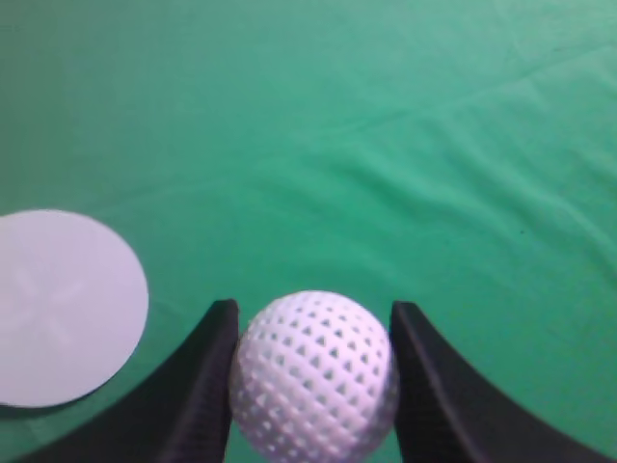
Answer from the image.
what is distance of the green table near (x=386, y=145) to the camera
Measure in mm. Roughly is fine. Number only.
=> 329
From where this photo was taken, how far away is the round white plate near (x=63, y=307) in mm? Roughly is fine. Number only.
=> 289
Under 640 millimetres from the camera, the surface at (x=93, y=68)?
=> Yes
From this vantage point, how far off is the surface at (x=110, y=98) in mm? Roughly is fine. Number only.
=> 313
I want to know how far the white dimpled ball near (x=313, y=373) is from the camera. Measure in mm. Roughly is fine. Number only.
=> 88
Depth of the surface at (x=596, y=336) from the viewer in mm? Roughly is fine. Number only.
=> 331
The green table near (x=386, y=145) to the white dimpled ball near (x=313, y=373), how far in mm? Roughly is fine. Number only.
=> 259
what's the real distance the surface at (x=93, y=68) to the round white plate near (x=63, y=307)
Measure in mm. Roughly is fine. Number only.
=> 154
